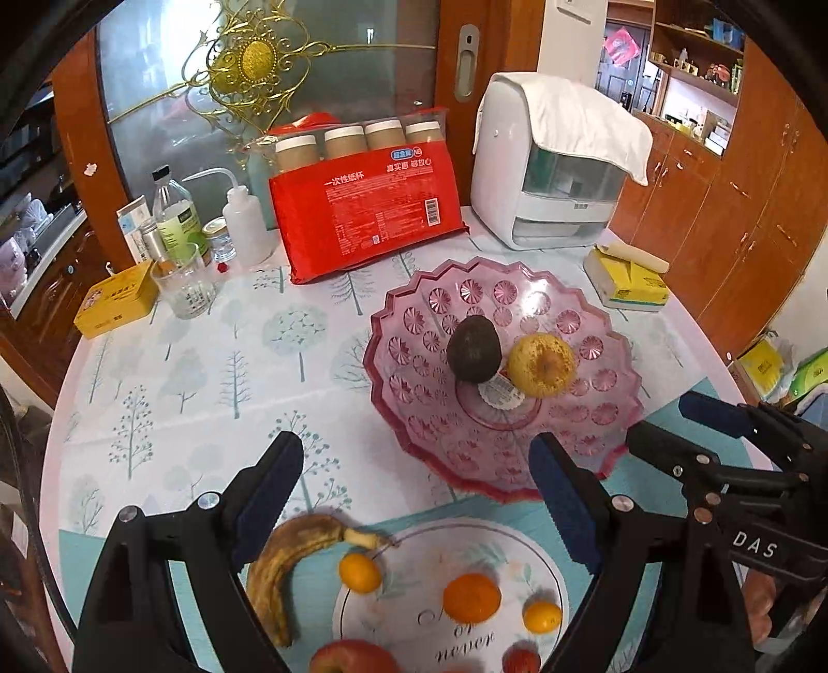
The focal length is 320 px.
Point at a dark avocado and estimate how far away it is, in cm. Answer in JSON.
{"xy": [472, 351], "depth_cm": 30.4}
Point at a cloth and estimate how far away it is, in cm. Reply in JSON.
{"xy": [573, 120], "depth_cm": 30.8}
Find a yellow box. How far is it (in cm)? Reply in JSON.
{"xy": [622, 283], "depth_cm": 39.5}
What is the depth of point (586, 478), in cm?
8.0
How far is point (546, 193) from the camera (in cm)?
40.5
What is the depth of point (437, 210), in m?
0.450
